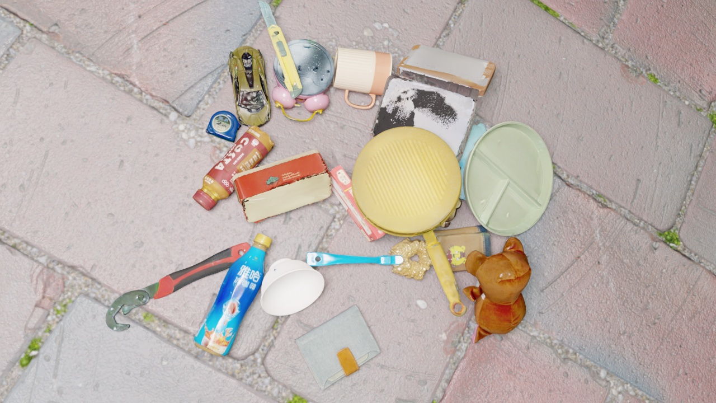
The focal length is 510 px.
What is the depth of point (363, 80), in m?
0.980
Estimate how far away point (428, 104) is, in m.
0.929
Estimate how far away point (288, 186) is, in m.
0.896
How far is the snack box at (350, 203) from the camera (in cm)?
97.1
